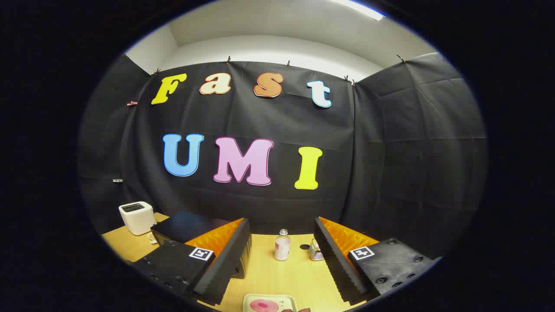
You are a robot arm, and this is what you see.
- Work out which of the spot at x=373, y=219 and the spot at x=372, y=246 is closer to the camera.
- the spot at x=372, y=246
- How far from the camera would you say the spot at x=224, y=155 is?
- 80.4cm
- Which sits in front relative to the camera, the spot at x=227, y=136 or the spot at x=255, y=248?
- the spot at x=255, y=248
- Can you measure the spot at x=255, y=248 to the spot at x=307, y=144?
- 74.4cm
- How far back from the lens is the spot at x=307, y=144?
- 88.1cm
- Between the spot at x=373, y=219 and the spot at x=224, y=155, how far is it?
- 104.5cm
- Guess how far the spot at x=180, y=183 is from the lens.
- 75.8cm
